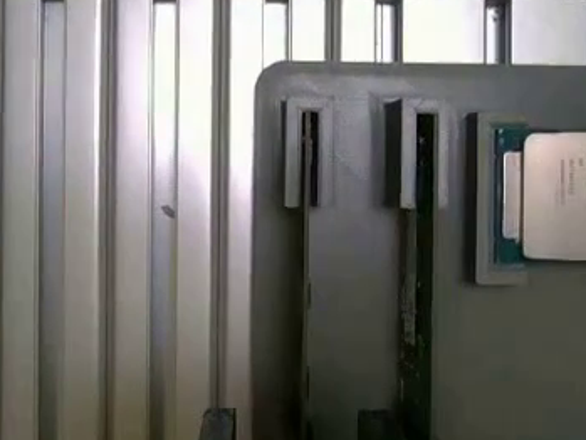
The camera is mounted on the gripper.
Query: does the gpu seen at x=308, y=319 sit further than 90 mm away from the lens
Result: Yes
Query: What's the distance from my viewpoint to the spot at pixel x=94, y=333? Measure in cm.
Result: Around 23.7 cm
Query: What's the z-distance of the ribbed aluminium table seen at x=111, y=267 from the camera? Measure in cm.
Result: Around 23.7 cm
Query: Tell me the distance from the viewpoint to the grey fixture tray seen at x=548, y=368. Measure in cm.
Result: Around 24.1 cm
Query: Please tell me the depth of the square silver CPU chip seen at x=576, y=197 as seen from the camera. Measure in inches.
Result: Around 8.8 in
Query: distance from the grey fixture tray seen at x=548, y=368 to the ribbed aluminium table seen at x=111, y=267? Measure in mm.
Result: Around 159 mm
